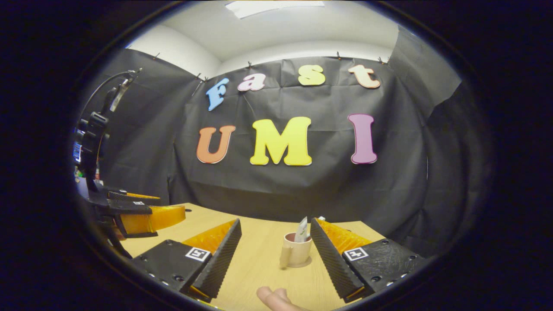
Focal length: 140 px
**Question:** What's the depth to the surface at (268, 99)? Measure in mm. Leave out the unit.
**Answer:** 927

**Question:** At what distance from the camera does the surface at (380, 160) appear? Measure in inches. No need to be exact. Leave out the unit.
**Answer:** 23

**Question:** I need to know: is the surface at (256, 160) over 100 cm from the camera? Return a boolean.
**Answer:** False

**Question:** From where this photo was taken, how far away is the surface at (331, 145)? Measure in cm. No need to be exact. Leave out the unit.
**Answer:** 71

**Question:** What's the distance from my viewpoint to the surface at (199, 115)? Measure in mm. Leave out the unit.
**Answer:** 1087

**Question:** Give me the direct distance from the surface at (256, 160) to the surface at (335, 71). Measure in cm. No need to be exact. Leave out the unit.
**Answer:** 103

